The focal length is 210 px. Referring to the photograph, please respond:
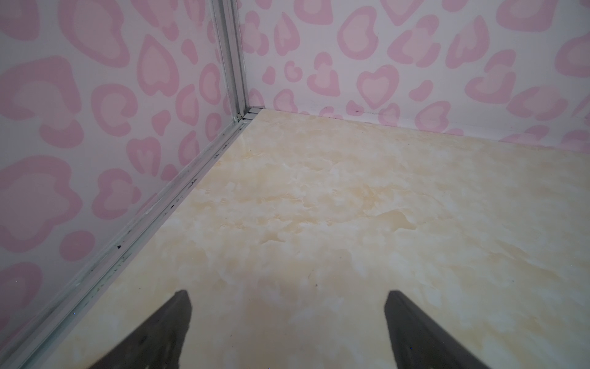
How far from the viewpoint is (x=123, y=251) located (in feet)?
0.787

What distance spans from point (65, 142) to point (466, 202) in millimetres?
470

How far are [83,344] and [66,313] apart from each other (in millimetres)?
64

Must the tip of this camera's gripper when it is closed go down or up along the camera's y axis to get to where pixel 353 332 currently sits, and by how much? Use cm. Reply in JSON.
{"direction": "down", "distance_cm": 6.2}

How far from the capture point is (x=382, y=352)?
15.9 cm

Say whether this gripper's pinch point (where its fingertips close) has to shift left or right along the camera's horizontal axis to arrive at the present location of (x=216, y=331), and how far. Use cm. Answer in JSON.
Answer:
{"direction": "left", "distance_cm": 5.8}

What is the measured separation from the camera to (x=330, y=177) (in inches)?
11.79

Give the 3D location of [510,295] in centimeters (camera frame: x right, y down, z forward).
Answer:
(20.2, 9.4, 18.6)

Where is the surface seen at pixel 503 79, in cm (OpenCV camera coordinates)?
(35.1, -15.8, 33.4)

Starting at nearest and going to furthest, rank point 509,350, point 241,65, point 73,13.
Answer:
point 509,350, point 73,13, point 241,65

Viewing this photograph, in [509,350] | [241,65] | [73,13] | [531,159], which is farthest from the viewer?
[241,65]

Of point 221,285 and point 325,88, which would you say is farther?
point 325,88

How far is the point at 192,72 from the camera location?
1.181 feet

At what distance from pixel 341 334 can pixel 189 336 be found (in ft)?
0.408

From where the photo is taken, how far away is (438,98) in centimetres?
37.7

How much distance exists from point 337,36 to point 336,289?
1.262ft

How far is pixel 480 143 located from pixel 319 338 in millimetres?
400

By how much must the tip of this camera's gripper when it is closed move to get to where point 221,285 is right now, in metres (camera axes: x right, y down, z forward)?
(-0.062, 0.038, 0.102)

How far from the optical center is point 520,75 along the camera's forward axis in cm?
32.5

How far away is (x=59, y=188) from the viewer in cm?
22.1

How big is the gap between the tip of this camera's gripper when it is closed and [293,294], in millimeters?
105

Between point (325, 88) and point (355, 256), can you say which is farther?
point (325, 88)

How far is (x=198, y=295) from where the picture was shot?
0.622 ft

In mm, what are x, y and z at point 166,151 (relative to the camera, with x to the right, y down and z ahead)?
(-201, -51, 342)

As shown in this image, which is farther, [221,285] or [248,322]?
[221,285]

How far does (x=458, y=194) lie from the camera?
0.894ft

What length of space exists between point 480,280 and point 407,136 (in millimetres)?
245
